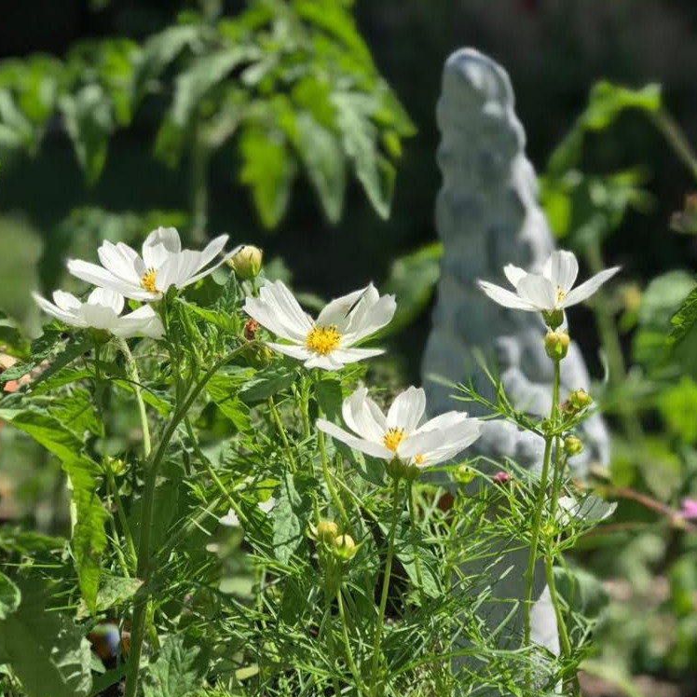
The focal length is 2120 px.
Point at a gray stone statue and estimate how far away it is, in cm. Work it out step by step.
Position in the image: (483, 325)
Opposite edges: (469, 48), (534, 639)
Apparent size = √((534 - 469)² + (639 - 48)²) = 595 px
Actual size ≈ 32.0 cm
Depth = focal length · actual size / apparent size = 2120 · 32.0 / 595 = 114.0 cm
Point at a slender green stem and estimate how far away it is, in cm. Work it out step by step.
Position in the image: (539, 515)
Opposite edges: (522, 645), (558, 361)
Apparent size = √((558 - 522)² + (645 - 361)²) = 286 px
Actual size ≈ 11.9 cm
Depth = focal length · actual size / apparent size = 2120 · 11.9 / 286 = 88.2 cm
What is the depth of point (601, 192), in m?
1.663
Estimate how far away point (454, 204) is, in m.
1.152
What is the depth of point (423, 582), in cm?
89.0
